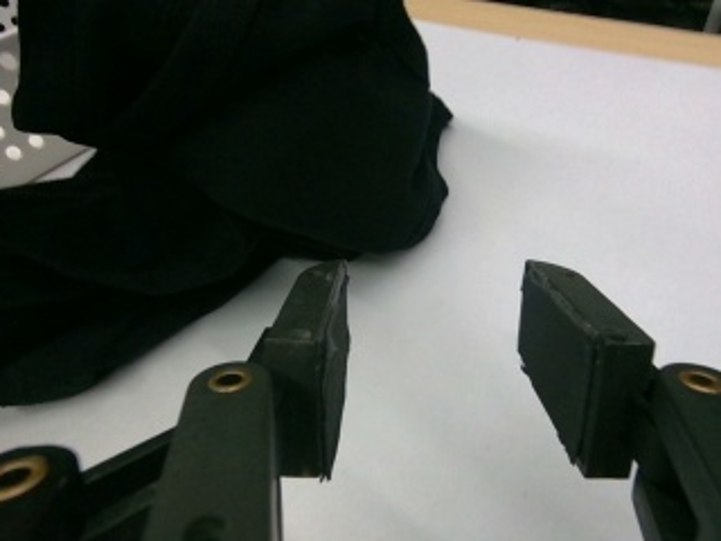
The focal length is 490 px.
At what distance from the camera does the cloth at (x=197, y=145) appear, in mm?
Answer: 182
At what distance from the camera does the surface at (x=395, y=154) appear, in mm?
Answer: 201
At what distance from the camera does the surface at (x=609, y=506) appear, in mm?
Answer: 150
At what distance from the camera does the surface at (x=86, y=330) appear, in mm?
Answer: 218
